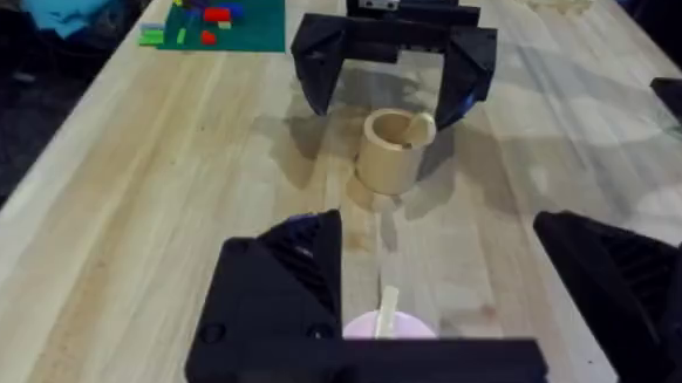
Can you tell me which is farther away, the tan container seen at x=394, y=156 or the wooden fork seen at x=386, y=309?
It would be the tan container.
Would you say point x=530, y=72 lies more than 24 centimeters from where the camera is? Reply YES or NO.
YES
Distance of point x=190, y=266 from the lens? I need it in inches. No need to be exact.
Depth: 13 inches.
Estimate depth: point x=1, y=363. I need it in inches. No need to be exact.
Roughly 11 inches from the viewpoint.
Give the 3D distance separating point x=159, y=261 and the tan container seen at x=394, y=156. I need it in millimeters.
That's roughly 209 millimeters.
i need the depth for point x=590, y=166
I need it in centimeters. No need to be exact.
Somewhere near 45 centimeters.
